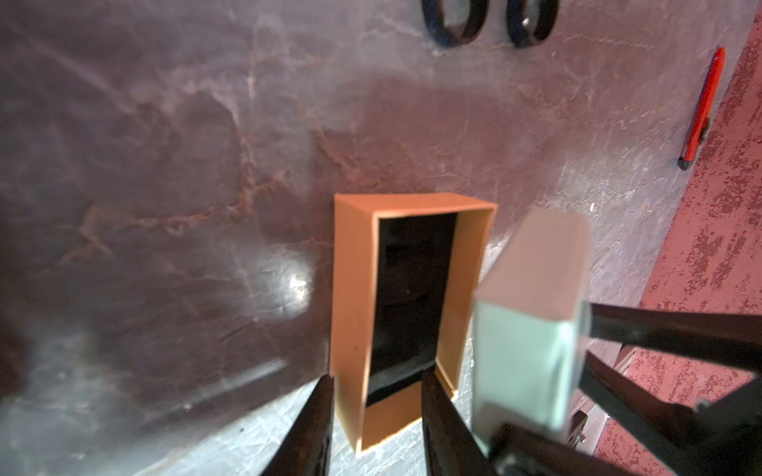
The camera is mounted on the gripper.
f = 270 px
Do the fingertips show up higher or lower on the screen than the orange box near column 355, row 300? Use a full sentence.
The fingertips are lower in the picture.
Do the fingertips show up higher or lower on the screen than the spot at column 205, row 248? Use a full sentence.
In the image, the fingertips appear lower than the spot at column 205, row 248.
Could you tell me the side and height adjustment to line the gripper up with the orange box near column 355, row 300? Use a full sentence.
To face the orange box near column 355, row 300 head-on, the hand should translate 0.7 cm left and 3.6 cm up.
